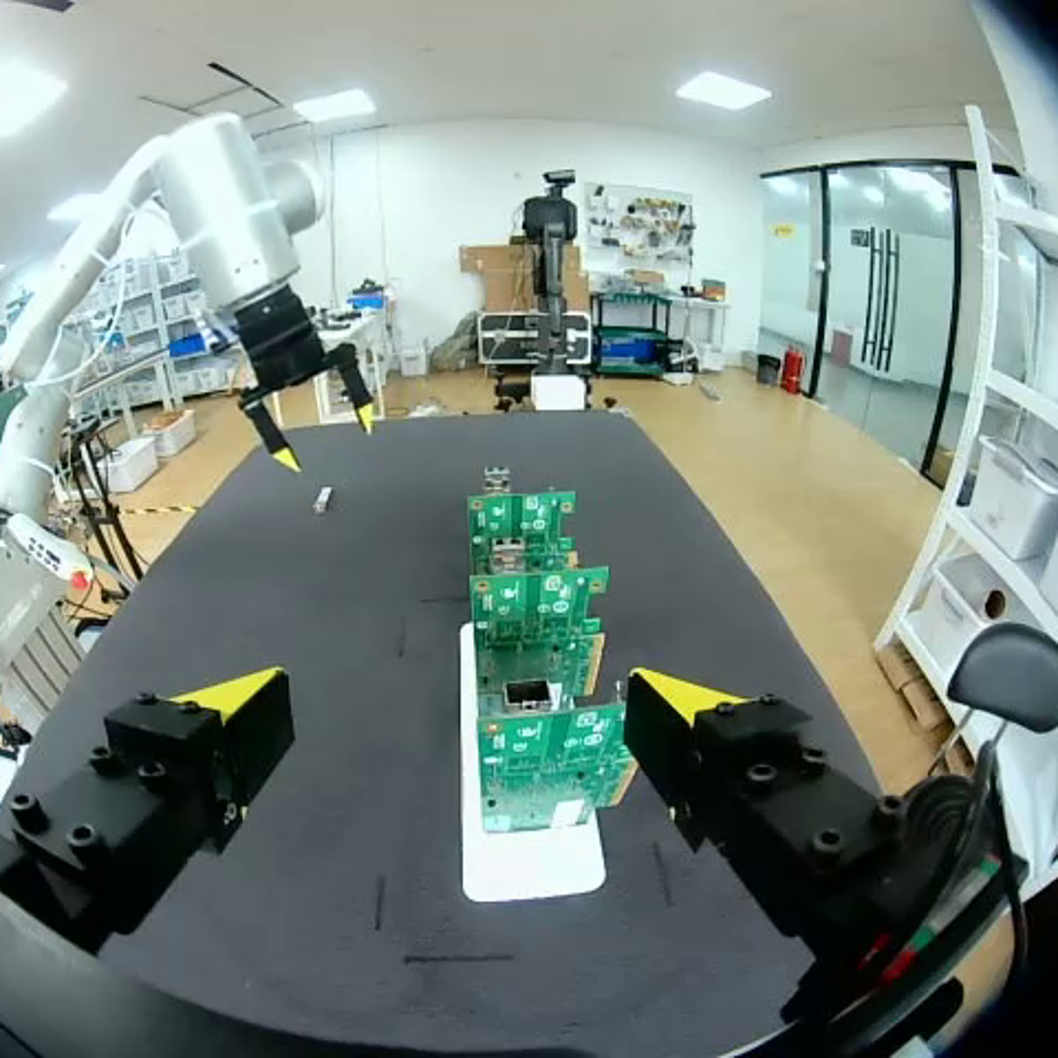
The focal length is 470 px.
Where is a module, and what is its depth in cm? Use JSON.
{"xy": [556, 761], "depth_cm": 16.0}
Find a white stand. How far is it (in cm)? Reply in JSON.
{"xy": [527, 865], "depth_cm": 20.6}
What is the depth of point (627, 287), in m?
3.938
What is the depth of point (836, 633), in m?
1.199
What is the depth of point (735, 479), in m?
2.143
